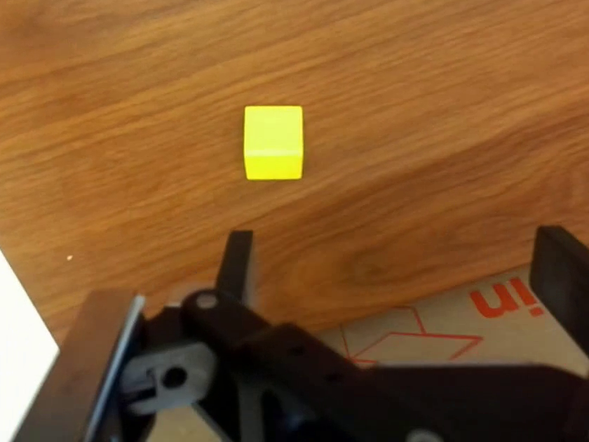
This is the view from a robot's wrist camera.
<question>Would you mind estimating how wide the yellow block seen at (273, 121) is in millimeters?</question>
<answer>Around 28 mm across.</answer>
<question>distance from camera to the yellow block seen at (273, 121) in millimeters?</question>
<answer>254 mm, roughly.</answer>
